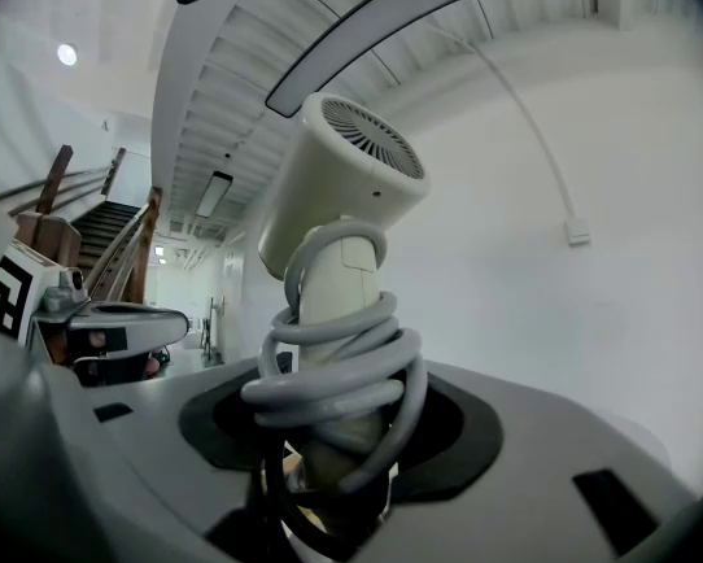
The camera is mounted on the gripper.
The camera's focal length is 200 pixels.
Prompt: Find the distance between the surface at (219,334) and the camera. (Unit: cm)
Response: The surface at (219,334) sits about 307.2 centimeters away.

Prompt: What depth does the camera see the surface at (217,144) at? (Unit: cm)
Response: Looks like 136.2 centimeters.

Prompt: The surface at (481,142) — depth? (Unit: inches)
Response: Close to 25.9 inches.

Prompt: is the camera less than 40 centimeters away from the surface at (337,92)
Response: no

